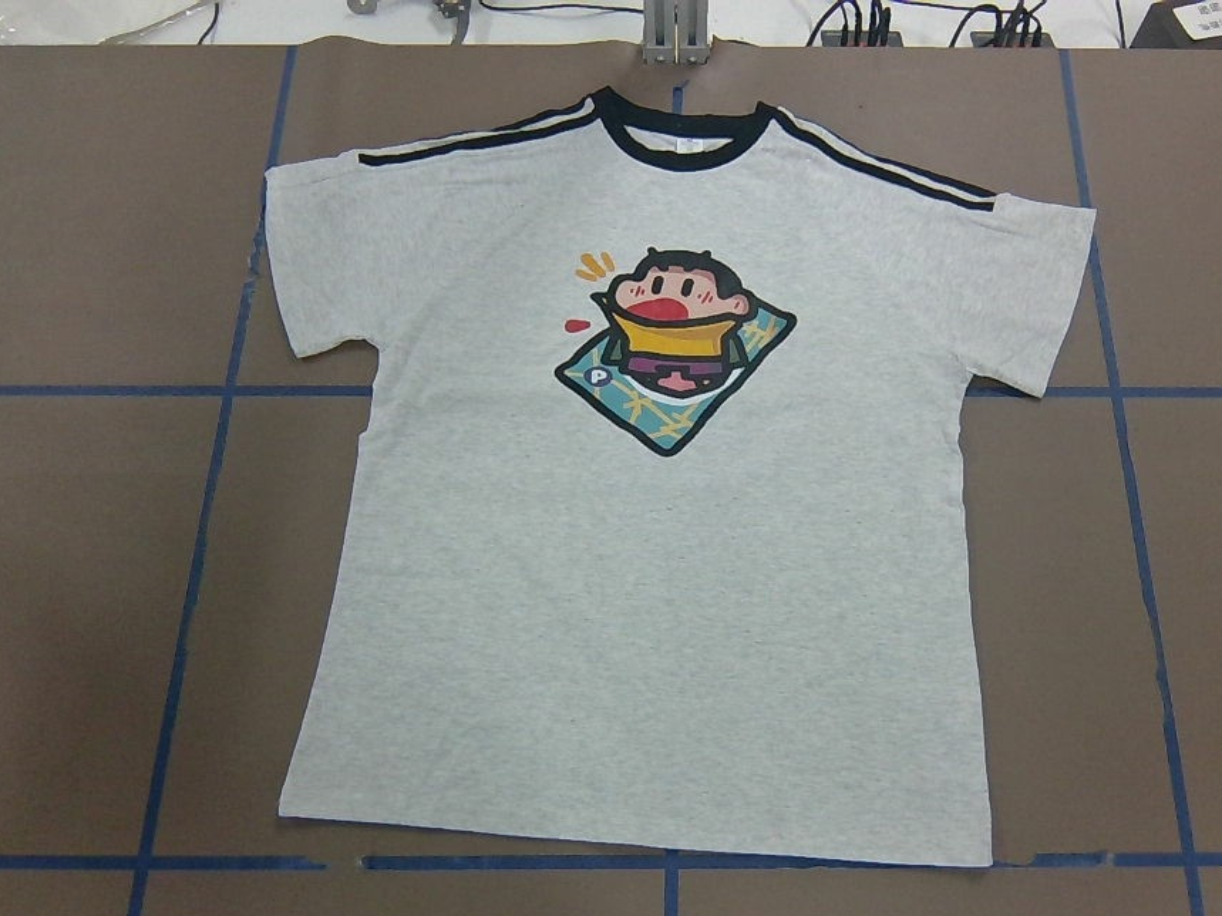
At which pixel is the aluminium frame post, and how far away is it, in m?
(675, 30), 0.987 m
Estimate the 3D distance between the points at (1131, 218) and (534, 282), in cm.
58.4
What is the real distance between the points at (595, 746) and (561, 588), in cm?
13.2
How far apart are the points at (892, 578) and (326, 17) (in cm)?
95.9
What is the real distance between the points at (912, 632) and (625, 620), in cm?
23.7
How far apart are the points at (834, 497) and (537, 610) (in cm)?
27.0
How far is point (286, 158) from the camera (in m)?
0.984
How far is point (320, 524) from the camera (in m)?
0.854
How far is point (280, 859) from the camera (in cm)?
75.6
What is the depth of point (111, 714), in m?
0.791
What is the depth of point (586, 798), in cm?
76.9
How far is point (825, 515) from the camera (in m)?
0.855
